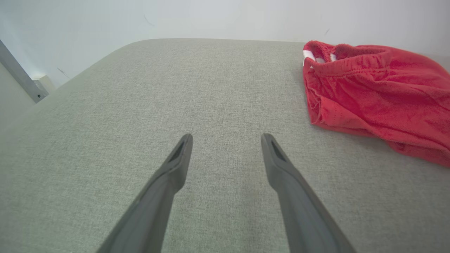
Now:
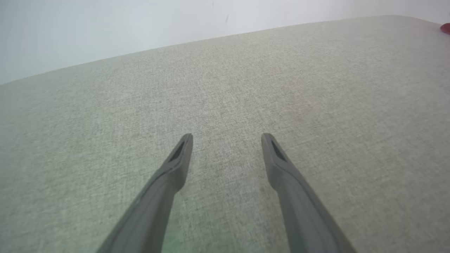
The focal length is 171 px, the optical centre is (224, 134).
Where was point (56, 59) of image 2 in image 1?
[196, 32]
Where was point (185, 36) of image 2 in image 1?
[291, 37]
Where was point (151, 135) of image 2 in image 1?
[295, 82]
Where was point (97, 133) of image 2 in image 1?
[264, 74]
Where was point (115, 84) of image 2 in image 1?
[264, 55]
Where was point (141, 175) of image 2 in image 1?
[294, 96]
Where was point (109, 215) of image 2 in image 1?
[280, 105]
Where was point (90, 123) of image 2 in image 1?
[258, 69]
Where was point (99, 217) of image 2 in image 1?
[275, 104]
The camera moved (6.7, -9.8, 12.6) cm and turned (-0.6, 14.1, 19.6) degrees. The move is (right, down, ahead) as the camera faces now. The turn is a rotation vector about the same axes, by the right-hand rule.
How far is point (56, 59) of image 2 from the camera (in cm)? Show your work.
Match in image 1: (196, 32)
Lens distortion: too large to triangulate
Depth ≈ 39.2 cm
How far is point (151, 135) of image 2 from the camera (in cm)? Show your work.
Match in image 1: (295, 82)
Lens distortion: small
Corrected for the turn = (295, 82) rotated by (0.6, -14.1, -19.6) degrees = (230, 70)
Shift in x = 230 − 151 = 79 px
Pixels from centre = 230 − 224 = 6 px
Depth = (focal length × move right − pixels from centre × move ahead) / shift = (171 × 6.7 − 6 × 12.6) / 79 = (1145.7 − 75.6) / 79 = 1070.1 / 79 = 13.5 cm
